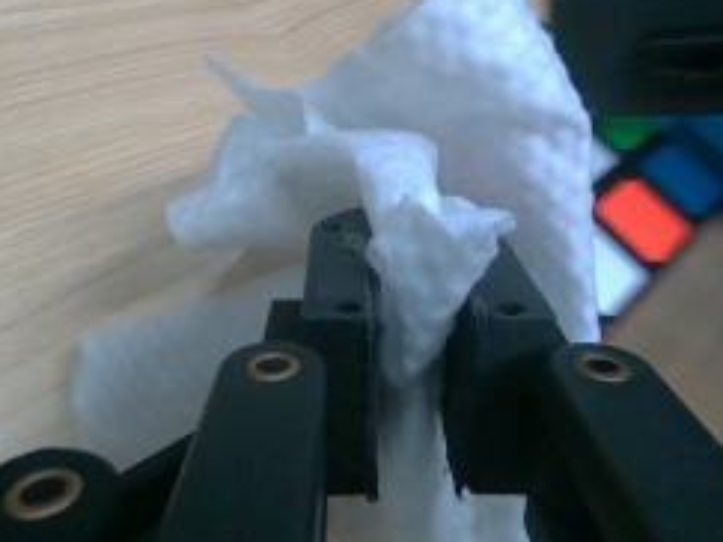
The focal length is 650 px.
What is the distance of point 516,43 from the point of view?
0.083 meters

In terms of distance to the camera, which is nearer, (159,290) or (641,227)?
(159,290)

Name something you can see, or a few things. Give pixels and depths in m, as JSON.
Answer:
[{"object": "bunched white wipe", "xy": [423, 168], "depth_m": 0.086}, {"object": "puzzle cube", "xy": [647, 215], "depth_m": 0.199}]

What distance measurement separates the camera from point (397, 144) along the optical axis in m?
0.088

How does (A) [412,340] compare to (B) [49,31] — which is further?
(B) [49,31]

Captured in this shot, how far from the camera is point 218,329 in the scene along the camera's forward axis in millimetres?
106

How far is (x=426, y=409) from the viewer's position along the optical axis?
0.085 metres

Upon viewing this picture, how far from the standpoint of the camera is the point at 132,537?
61mm

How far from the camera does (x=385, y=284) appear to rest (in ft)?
0.267

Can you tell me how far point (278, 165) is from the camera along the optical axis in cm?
10.5

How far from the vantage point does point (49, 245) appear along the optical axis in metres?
0.141

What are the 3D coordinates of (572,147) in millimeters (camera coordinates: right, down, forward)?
(27, -16, 82)

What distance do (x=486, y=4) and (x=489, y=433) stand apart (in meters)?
0.053

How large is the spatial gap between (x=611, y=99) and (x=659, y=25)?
1.5cm

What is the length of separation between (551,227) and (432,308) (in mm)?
20

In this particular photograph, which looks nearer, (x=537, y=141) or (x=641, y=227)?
(x=537, y=141)

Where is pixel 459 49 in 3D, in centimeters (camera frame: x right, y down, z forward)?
(1.3, -2.9, 8.3)
